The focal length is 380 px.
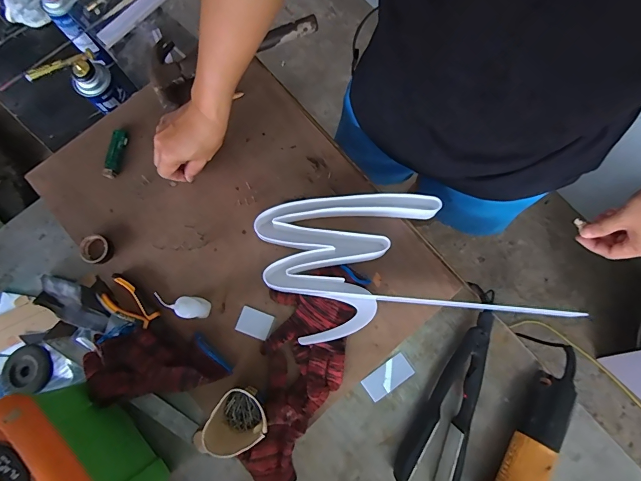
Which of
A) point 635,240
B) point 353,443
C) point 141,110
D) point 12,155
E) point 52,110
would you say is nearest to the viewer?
point 635,240

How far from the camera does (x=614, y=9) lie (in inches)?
9.14

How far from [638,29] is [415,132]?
0.278 metres

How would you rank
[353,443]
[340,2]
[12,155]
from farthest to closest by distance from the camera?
[340,2] > [12,155] > [353,443]

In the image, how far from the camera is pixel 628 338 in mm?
1185

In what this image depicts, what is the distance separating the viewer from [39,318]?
1.932 ft

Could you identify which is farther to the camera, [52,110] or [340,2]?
[340,2]

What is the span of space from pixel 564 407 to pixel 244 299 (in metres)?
0.483

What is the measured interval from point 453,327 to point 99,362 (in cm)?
53.2

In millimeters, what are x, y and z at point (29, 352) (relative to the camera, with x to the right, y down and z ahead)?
(-441, 170, 571)

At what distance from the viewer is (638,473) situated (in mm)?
547

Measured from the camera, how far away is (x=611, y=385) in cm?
130.6

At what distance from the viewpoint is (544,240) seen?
1.352 m

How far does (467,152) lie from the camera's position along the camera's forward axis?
48.5cm

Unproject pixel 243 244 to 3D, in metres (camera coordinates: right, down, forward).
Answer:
(-0.123, 0.007, 0.601)

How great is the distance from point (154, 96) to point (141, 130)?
0.200 feet

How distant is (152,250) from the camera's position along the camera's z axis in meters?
0.594

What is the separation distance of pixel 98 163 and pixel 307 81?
3.375ft

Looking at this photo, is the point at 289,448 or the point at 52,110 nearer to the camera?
the point at 289,448

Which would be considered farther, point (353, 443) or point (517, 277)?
point (517, 277)

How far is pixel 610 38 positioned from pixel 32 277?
76.8 cm

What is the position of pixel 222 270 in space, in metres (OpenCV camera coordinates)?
(-0.155, 0.048, 0.595)

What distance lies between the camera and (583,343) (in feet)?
4.267
